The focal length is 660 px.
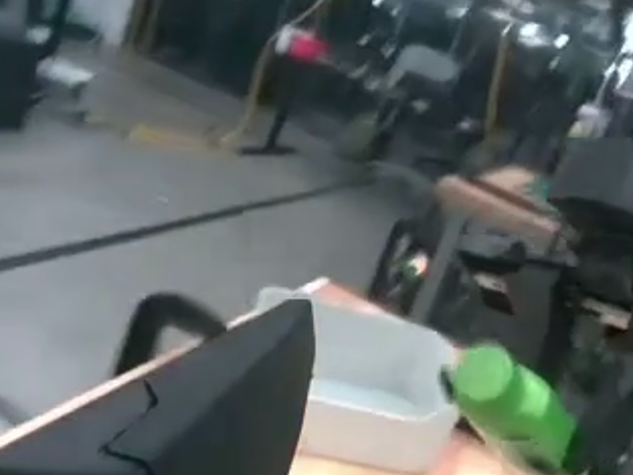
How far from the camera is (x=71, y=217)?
3067 millimetres

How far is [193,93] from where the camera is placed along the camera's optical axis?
542.7 centimetres

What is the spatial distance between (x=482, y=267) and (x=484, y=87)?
4498 mm

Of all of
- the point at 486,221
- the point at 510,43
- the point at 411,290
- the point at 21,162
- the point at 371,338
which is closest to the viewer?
the point at 371,338

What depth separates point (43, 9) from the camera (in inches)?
172.37

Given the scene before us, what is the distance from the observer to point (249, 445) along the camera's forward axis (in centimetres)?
8.3

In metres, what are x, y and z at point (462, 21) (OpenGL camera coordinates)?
(1.037, 1.553, -4.521)

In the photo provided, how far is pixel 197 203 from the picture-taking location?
3.69 meters

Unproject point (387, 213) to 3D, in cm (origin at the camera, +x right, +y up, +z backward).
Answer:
(51.9, 17.6, -471.8)

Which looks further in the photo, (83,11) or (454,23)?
(83,11)

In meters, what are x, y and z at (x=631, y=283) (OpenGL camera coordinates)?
(0.146, -0.022, -0.285)

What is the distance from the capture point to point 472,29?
14.801 ft

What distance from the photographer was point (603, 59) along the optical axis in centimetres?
419.4

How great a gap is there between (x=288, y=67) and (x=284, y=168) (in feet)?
2.56

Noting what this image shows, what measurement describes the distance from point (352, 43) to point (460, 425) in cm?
446.8

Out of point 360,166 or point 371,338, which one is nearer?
point 371,338

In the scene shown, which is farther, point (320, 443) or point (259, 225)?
point (259, 225)

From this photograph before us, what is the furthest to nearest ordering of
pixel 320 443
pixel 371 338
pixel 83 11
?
pixel 83 11
pixel 371 338
pixel 320 443

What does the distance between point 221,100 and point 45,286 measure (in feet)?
10.34

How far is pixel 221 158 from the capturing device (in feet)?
15.10

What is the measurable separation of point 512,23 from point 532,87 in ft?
1.57

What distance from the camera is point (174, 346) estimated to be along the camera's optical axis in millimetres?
674

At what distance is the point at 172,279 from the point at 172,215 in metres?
0.68
